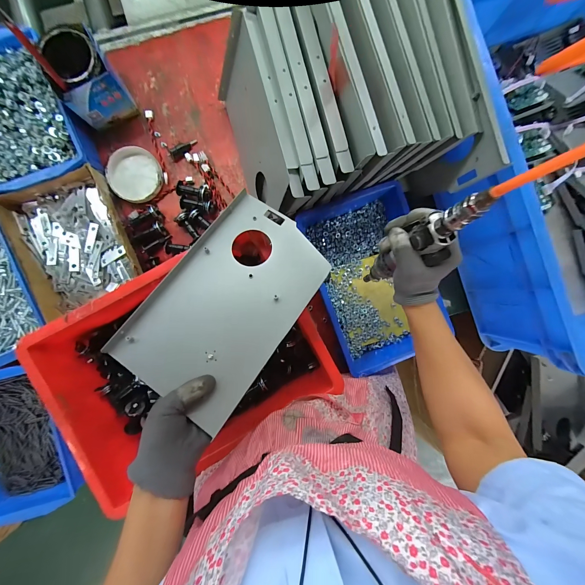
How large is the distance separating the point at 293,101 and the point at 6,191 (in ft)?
1.711

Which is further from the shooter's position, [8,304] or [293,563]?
[8,304]

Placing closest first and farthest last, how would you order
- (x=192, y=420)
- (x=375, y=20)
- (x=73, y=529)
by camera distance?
(x=192, y=420), (x=375, y=20), (x=73, y=529)

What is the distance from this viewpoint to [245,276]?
1.146 ft

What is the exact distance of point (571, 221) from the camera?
1.727 feet

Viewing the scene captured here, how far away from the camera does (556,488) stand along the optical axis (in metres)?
0.212

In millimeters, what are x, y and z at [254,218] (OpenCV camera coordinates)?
(-53, -104, 373)

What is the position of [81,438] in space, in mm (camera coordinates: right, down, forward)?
(-319, 220, 403)

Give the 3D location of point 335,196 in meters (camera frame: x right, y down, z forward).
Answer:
(0.075, -0.166, 0.460)

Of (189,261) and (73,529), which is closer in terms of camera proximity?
(189,261)

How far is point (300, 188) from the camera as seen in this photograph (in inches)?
15.29

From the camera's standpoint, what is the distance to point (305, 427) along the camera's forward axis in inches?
13.90

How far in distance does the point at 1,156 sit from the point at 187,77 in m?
0.363

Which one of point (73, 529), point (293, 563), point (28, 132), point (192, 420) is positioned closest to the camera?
point (293, 563)

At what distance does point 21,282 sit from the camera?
1.549ft

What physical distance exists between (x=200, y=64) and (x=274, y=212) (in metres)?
0.414

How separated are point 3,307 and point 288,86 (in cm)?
64.4

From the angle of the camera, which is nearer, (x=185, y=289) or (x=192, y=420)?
(x=192, y=420)

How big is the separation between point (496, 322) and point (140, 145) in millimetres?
778

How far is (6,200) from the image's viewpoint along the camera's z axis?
1.584 feet

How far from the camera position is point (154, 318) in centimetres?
33.5

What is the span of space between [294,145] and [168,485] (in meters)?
0.434

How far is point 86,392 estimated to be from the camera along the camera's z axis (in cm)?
44.5
